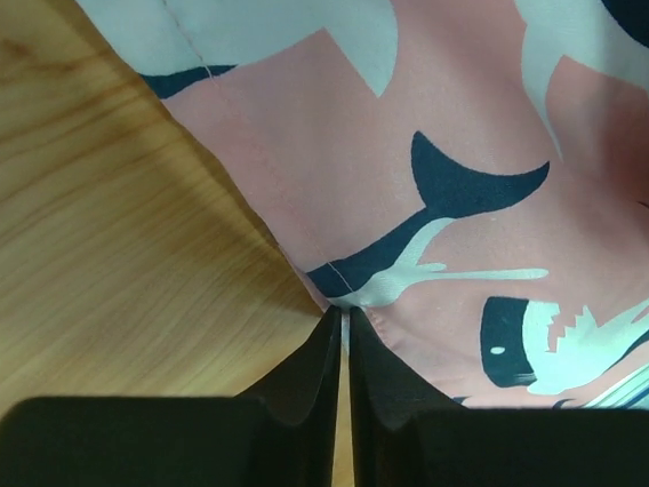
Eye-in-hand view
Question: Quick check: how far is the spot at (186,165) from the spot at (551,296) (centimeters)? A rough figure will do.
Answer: Straight line: 13 cm.

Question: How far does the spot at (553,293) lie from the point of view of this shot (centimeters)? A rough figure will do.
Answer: Estimated at 16 cm.

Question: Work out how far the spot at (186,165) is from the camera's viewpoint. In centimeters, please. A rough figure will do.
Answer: Its depth is about 10 cm.

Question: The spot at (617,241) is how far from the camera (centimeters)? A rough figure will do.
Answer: That's 15 cm.

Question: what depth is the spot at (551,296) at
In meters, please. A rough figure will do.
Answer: Its depth is about 0.16 m.

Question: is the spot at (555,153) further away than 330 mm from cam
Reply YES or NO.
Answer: NO

